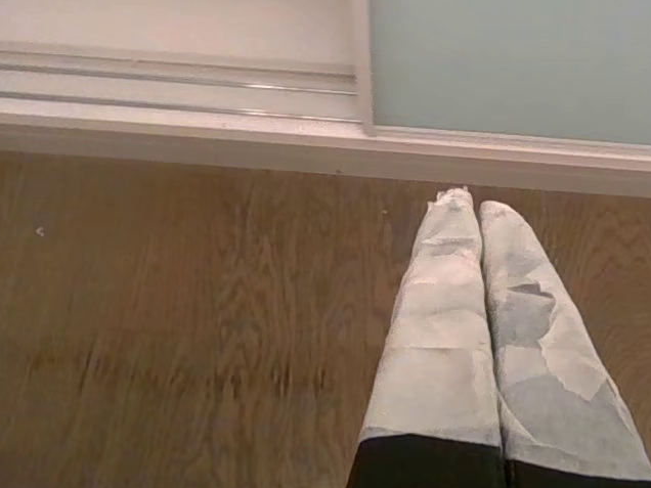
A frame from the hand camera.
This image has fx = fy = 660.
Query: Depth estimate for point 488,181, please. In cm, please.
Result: about 82.0 cm
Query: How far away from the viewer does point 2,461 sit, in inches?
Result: about 28.5 in
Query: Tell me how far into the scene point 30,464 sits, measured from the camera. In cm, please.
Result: about 72.0 cm
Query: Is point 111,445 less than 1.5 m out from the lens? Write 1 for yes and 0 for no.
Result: 1
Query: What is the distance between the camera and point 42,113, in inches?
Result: about 32.9 in
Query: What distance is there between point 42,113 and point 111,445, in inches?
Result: about 15.7 in
